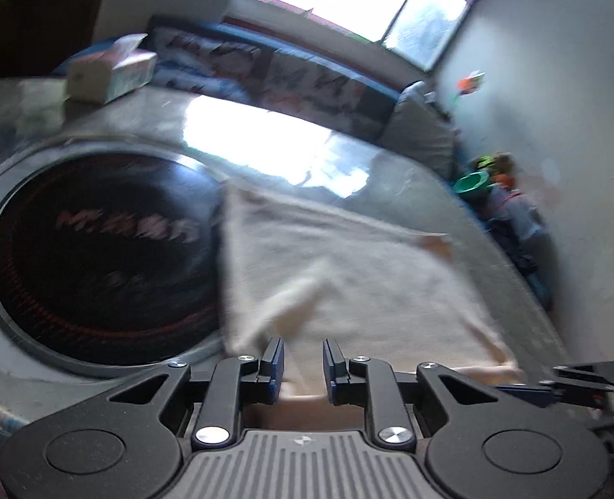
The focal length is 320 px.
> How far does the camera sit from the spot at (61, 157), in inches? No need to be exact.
9 inches.
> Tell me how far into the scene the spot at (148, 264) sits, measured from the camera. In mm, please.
Depth: 188 millimeters.
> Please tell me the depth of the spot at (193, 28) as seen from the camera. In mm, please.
Estimated at 1332 millimeters.
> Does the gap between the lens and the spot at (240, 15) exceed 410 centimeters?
No.
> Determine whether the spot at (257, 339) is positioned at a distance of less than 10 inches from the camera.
Yes.
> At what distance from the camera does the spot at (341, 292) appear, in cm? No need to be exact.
Roughly 24 centimeters from the viewpoint.
